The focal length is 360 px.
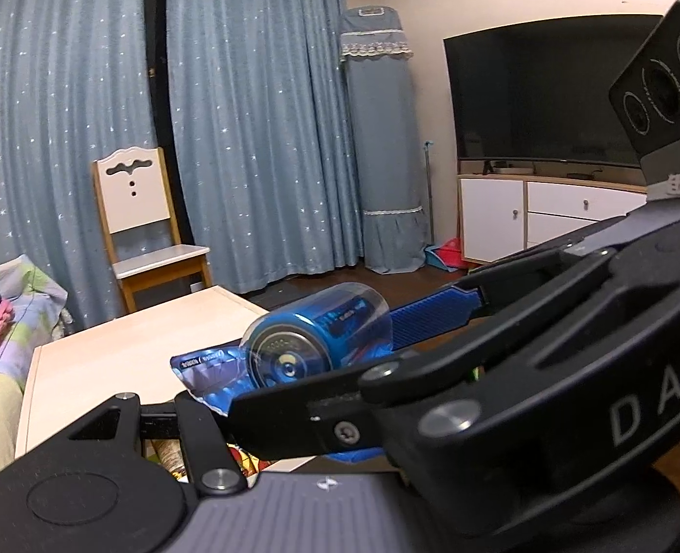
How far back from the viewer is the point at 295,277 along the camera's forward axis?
217.6 cm

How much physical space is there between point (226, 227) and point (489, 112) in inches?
58.42

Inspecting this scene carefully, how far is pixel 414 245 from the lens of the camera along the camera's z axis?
84.02 inches

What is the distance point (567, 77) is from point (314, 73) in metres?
1.372

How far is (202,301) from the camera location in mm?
608

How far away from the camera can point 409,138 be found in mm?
1968

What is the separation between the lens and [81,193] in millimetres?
1319

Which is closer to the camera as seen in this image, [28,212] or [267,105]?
[28,212]

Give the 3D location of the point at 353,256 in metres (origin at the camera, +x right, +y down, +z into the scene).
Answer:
(0.082, -0.126, 2.272)

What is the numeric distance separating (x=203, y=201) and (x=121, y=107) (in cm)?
64.8

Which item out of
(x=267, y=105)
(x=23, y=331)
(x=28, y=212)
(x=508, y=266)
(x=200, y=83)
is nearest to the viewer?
(x=508, y=266)

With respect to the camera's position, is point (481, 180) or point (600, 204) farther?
point (481, 180)

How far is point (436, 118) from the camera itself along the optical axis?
1.969 m

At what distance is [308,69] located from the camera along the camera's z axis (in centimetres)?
187.4

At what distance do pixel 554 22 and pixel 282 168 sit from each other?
5.460 feet

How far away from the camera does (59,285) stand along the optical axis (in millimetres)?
1300

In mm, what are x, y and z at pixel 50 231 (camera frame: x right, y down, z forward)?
(-1302, -215, 1258)

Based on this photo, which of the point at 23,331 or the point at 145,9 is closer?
the point at 23,331

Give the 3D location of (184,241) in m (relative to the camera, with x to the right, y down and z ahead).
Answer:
(-0.765, -0.175, 1.679)

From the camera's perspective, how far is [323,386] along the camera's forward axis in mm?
73

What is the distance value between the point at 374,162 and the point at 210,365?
2.022 meters

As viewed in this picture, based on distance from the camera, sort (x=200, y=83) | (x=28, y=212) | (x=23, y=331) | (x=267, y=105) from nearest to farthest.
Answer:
1. (x=23, y=331)
2. (x=28, y=212)
3. (x=200, y=83)
4. (x=267, y=105)

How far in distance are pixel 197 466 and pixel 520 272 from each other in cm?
12.0
